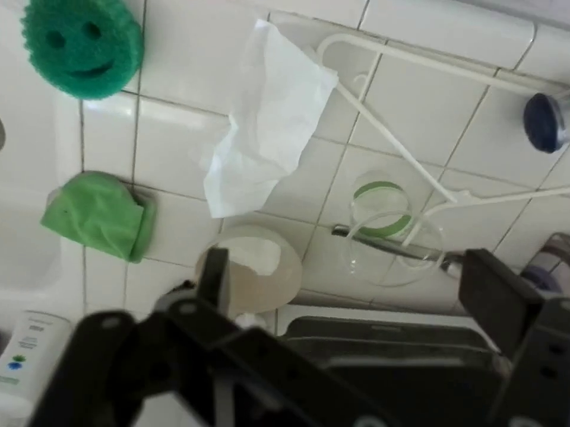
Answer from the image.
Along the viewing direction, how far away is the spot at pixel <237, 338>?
~9.5 cm.
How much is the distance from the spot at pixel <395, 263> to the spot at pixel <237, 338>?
~49.8 cm.
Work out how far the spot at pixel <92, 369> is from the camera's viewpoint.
~8.9 cm.
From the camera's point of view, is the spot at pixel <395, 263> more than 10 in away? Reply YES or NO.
YES.
